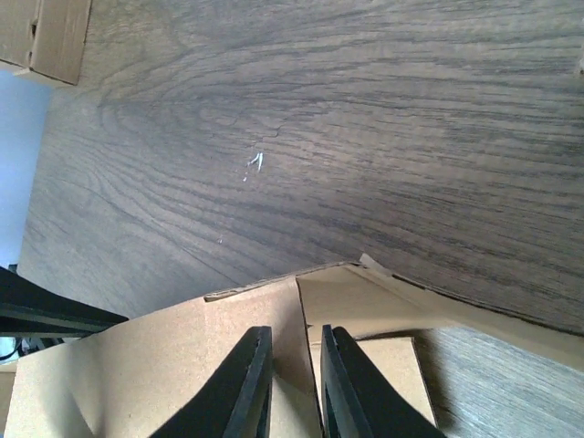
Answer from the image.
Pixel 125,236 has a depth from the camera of 34.8 cm.
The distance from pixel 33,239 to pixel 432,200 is 60.0 cm.
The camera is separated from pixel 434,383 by 15.3 cm.
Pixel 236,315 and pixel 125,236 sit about 28.0 cm from each other.
